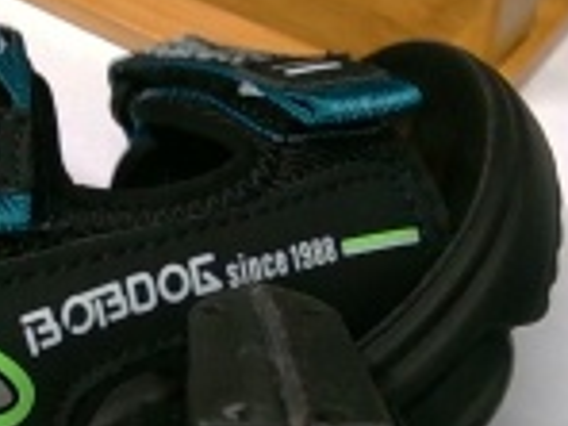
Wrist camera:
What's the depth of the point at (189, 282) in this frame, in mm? 103 millimeters or so.
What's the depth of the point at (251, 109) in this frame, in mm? 128 millimeters or so.
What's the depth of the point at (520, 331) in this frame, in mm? 187 millimeters or so.
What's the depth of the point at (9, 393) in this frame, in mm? 90 millimeters or so.
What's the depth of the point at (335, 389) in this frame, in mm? 83 millimeters or so.
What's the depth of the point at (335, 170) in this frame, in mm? 122 millimeters or so.
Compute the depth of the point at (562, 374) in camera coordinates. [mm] It's roughly 181 millimeters from the lens.
